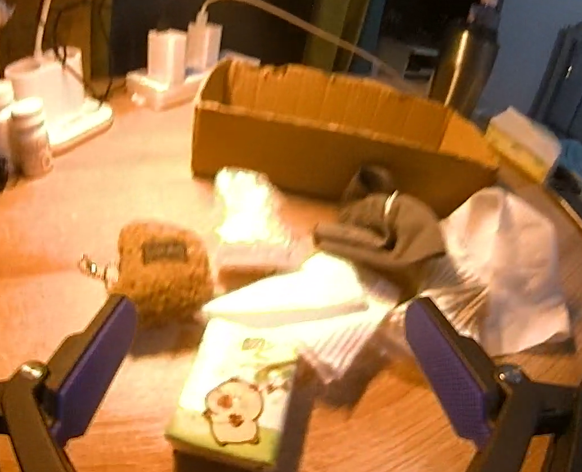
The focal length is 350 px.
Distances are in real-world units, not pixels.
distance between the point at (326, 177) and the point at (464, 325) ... 15.4cm
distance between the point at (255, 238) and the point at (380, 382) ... 10.9cm
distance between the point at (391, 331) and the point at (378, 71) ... 121.2cm
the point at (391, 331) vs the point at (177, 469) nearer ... the point at (177, 469)
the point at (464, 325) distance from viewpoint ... 18.4cm
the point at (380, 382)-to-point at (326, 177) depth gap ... 9.5cm
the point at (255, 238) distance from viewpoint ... 19.6cm
